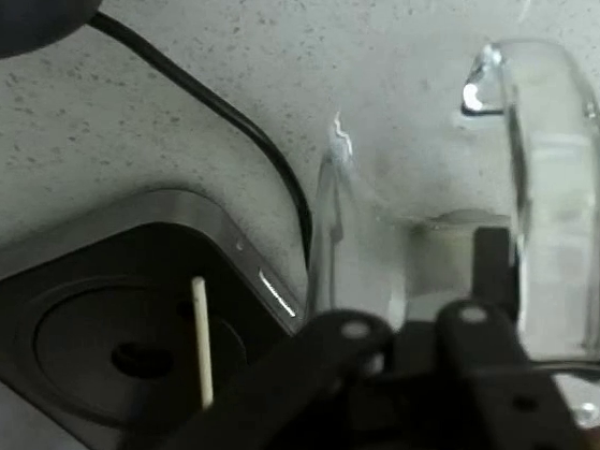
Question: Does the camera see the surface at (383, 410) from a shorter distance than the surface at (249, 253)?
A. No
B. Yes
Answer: B

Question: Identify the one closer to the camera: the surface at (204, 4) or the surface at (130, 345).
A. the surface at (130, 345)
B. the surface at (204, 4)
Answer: B

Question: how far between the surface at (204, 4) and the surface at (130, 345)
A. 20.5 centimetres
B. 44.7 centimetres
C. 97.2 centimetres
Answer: A

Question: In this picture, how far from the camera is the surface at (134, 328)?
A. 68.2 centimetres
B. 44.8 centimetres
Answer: B

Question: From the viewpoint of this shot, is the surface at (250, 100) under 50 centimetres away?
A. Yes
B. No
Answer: A

